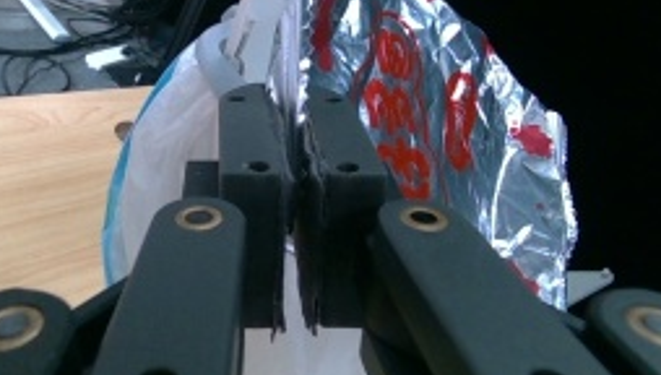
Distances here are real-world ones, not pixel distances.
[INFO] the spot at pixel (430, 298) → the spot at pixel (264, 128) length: 4.7 centimetres
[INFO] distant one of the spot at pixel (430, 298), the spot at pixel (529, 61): the spot at pixel (529, 61)
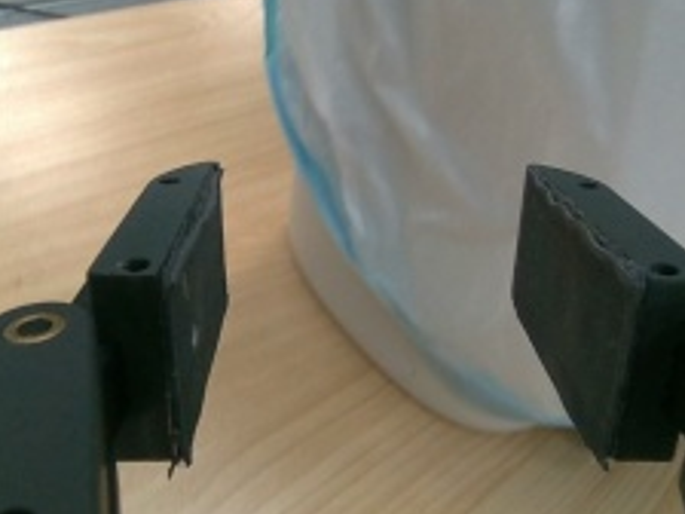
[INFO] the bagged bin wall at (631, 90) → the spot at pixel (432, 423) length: 18.9 centimetres
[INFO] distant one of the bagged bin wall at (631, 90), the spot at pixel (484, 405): the spot at pixel (484, 405)
